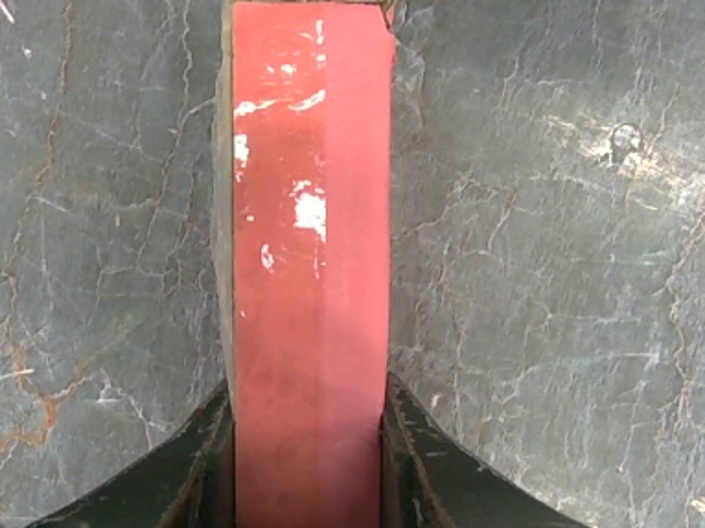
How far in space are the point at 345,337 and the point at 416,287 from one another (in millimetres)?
82

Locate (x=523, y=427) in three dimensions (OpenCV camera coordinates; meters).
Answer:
(0.045, 0.044, 0.192)

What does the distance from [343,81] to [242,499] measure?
6.6 cm

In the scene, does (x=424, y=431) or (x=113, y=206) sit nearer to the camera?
(x=424, y=431)

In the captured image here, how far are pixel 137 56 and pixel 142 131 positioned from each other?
20 mm

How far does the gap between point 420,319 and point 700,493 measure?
0.09m

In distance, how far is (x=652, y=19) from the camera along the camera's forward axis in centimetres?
18.3

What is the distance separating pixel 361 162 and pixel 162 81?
10.7cm

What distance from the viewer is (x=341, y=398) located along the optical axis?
0.372ft

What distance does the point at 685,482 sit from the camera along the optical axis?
0.19m

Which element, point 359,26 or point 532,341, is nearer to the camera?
point 359,26

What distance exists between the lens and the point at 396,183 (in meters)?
0.19

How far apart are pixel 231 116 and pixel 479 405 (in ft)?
0.38

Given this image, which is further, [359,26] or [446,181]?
[446,181]

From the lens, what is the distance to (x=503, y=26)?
0.19 meters

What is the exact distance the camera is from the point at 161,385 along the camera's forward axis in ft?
0.66

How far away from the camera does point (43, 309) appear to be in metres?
0.20

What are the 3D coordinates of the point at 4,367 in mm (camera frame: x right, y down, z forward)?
(-103, 30, 208)

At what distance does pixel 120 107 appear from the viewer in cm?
19.9

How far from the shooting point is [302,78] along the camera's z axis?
0.354 ft

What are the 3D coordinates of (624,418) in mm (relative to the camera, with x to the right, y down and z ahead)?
(71, 40, 188)
